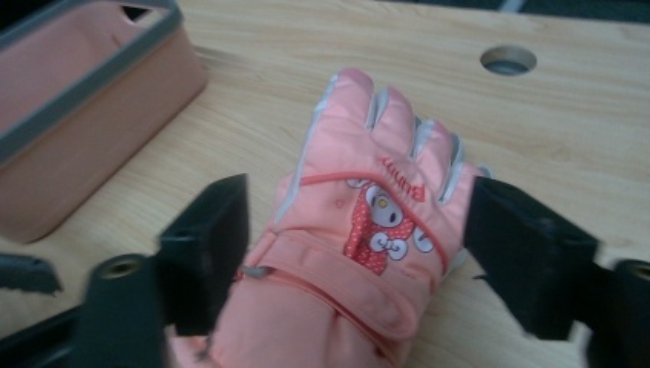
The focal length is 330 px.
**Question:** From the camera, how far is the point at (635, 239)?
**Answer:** About 20.3 cm

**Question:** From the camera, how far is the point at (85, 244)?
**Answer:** About 27.7 cm

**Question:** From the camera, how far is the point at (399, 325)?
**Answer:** About 13.4 cm

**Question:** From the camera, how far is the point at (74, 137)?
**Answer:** About 27.6 cm

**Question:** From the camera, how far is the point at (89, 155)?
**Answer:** About 29.3 cm

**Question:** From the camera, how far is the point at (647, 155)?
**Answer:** About 23.5 cm

